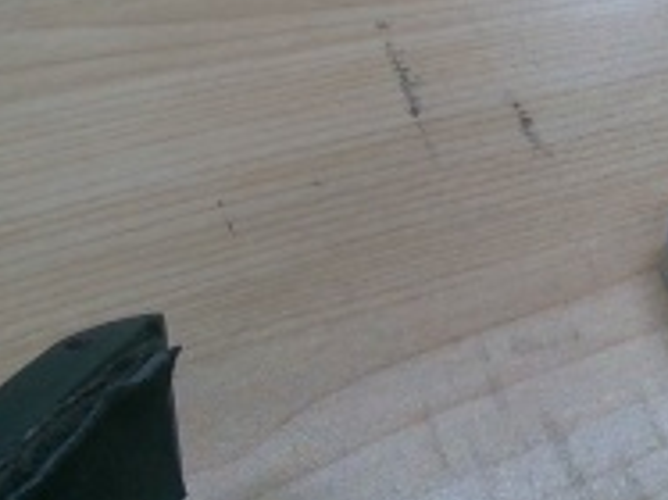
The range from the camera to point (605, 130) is 157mm.
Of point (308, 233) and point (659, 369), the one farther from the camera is point (308, 233).
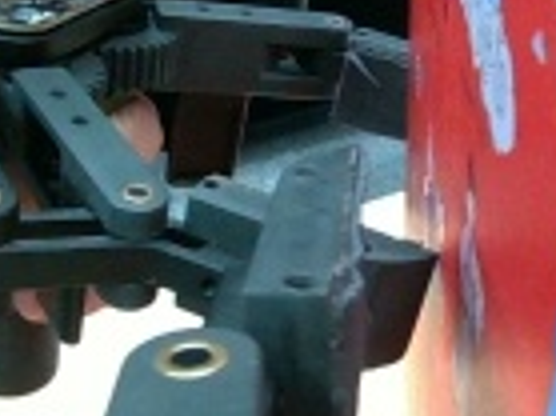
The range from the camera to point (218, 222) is 140mm.
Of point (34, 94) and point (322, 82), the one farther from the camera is point (322, 82).
